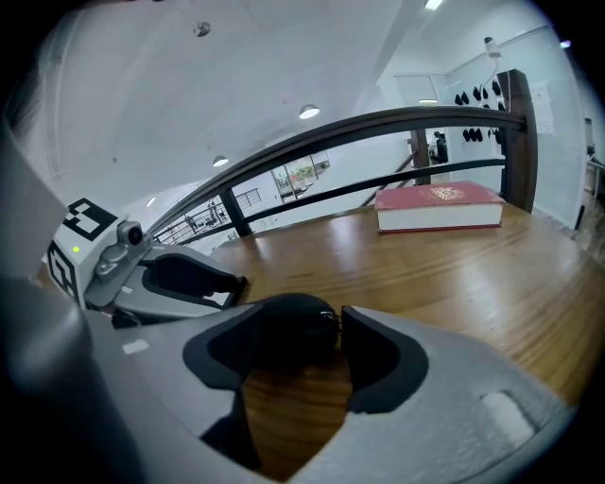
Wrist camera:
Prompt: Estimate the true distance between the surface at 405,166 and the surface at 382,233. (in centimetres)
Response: around 195.5 cm

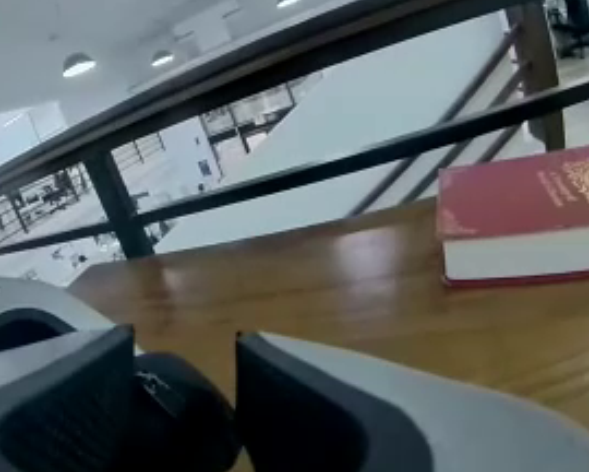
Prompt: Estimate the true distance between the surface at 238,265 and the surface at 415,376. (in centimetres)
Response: around 40.5 cm

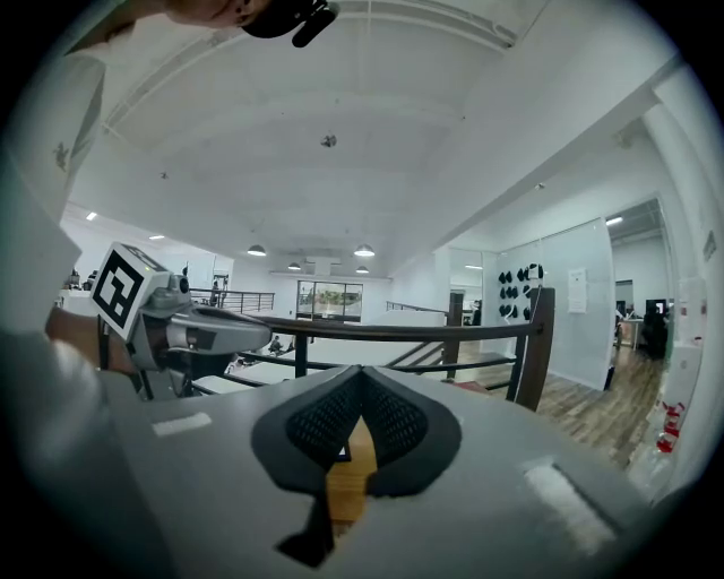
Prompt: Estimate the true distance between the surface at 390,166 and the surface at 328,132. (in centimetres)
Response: around 123.3 cm

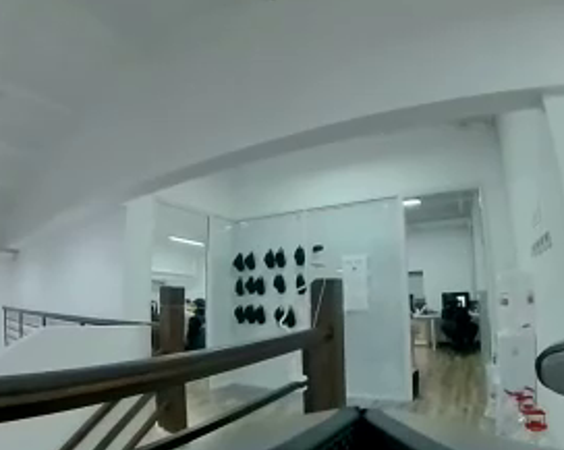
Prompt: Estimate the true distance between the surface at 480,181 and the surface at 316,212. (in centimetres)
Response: around 196.7 cm

